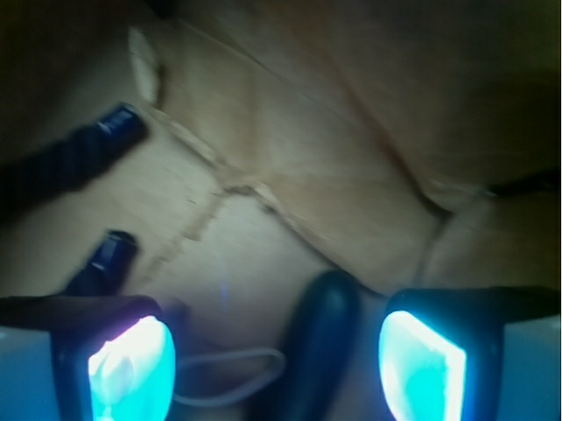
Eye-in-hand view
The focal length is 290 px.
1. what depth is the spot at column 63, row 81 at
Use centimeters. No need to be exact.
11 cm
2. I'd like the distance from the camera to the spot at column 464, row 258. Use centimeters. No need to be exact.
11 cm
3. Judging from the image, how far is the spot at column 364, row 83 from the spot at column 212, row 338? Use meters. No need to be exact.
0.11 m
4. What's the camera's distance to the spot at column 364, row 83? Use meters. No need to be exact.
0.10 m
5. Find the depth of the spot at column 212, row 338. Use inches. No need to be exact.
4 in
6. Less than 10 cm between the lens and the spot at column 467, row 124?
yes
